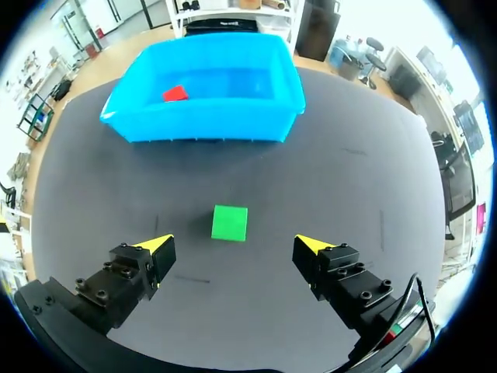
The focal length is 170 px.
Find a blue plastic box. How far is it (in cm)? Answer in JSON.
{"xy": [238, 78], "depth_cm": 23.0}
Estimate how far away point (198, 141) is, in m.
0.198
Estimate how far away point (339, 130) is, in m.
0.205
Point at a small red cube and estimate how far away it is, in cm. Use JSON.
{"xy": [176, 93], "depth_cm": 18.3}
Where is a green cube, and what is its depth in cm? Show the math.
Pixel: (230, 219)
Endpoints: (228, 240), (231, 207)
Size in pixels = √((231 − 228)² + (240 − 207)²) = 33 px
True size ≈ 3.0 cm
Depth = focal length × true size / size in pixels = 170 × 3.0 / 33 = 15.5 cm
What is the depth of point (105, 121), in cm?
13.5
